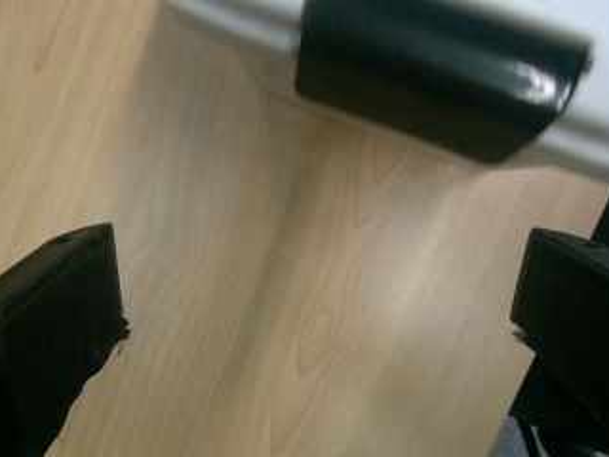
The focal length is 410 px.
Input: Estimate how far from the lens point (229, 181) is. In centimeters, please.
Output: approximately 25.2 cm
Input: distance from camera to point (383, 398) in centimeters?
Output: approximately 26.1 cm
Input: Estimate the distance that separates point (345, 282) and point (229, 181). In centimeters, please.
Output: approximately 9.5 cm
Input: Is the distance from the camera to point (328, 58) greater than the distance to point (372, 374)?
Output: nope
